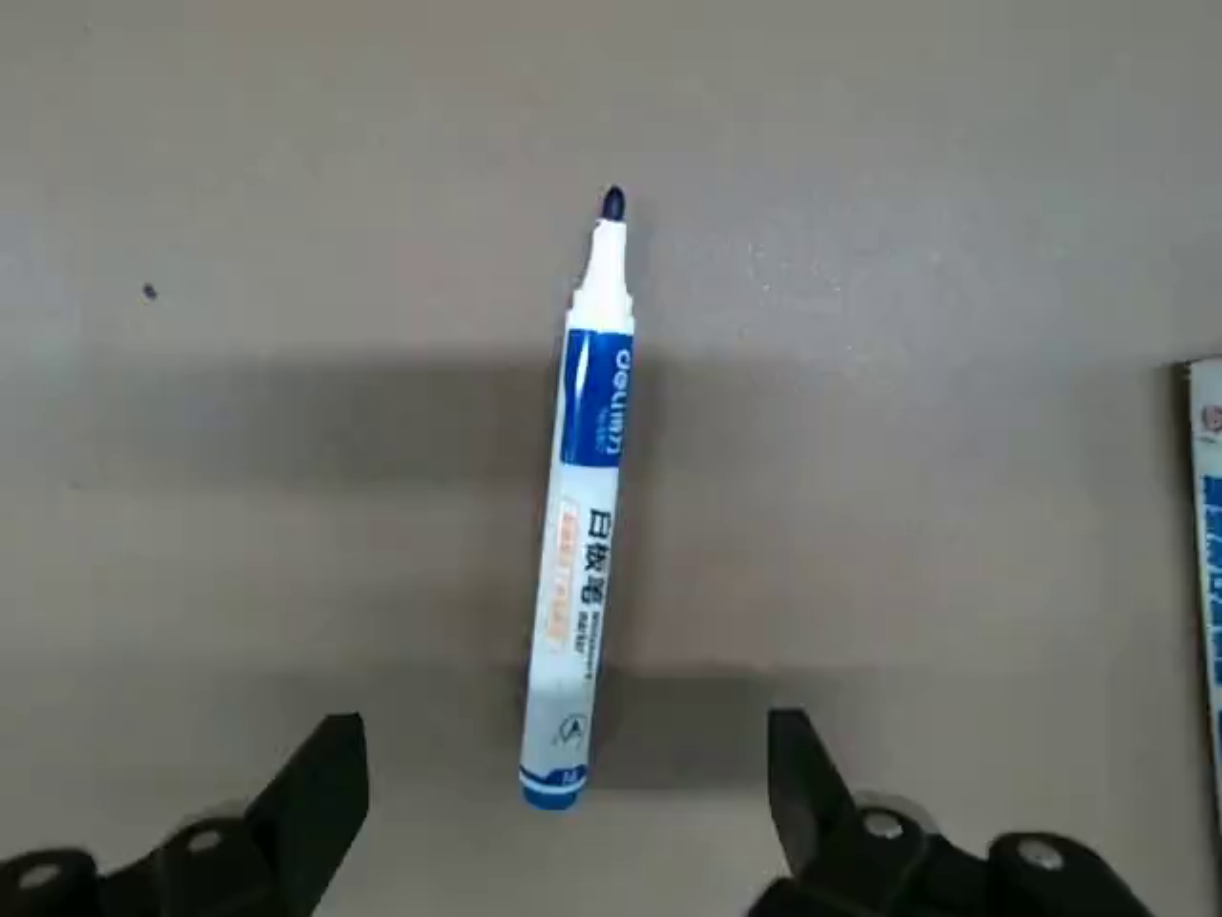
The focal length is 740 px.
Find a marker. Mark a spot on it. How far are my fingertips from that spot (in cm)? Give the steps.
Where the fingertips would meet: pixel (572, 721), depth ≈ 15.6 cm
Marker: pixel (583, 518), depth ≈ 15.8 cm
Forward = object depth - fingertip depth = 15.8 - 15.6 = 0.2 cm
Right of the fingertips ≈ 0.2 cm
Down from the fingertips ≈ -4.2 cm
Total distance = √(forward² + right² + down²) = √(0.2² + 0.2² + (-4.2)²) = 4.2 cm
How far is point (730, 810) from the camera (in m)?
0.18
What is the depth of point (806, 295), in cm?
16.1
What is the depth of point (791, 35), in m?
0.15
